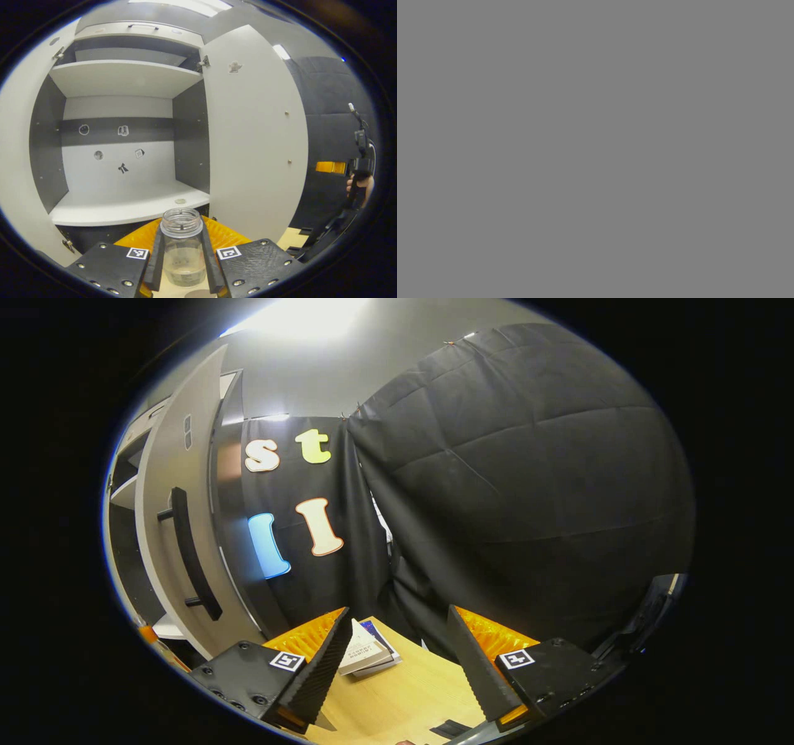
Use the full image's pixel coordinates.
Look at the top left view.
Operator: At what distance from the camera does the surface at <114, 185> appear in cm?
Robot: approximately 46.7 centimeters
Operator: Checking: how far is the open cabinet near <120, 136> from my camera right now in cm?
Robot: approximately 48.6 centimeters
Operator: Identify the one closer to the camera: the surface at <140, 184> or the surface at <152, 81>.
Robot: the surface at <152, 81>
Operator: Can you measure the open cabinet near <120, 136> to the surface at <140, 184> in cm?
Robot: approximately 26.1 centimeters
Operator: How far from the camera would you say the surface at <231, 118> is in cm?
Robot: approximately 34.4 centimeters
